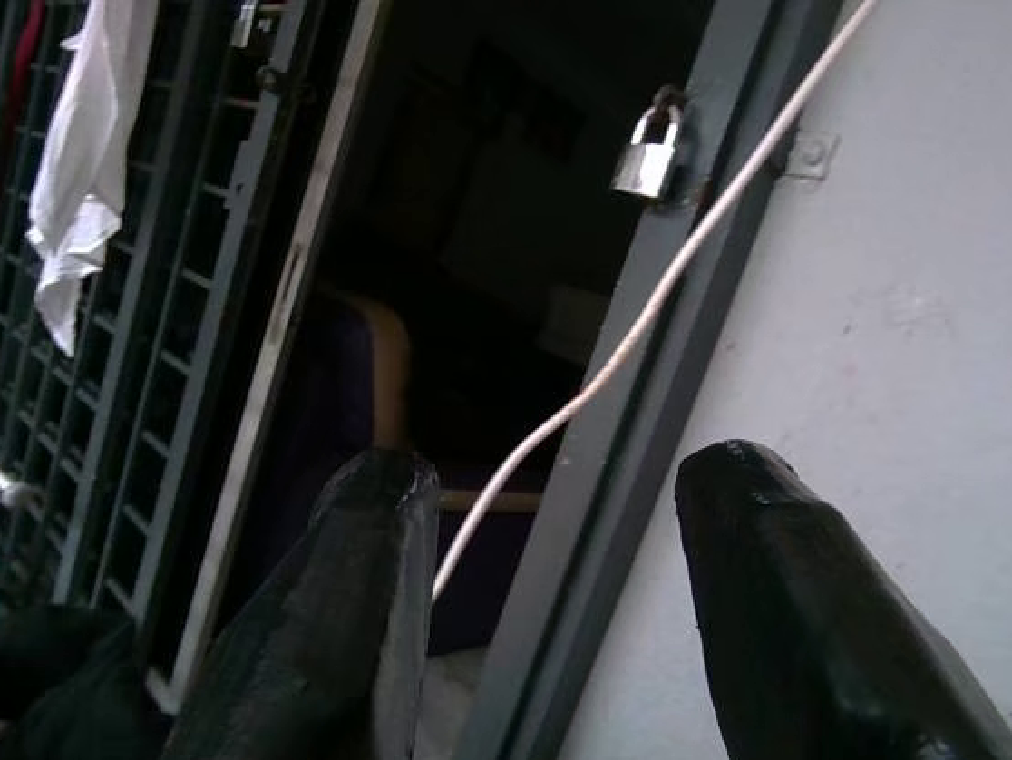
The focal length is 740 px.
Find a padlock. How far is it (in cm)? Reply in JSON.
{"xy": [648, 162], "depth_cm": 59.9}
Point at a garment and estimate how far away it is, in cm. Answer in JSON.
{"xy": [80, 185], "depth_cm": 117.2}
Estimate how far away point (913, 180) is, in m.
0.56
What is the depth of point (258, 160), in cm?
105.9
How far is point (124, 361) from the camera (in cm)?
118.8
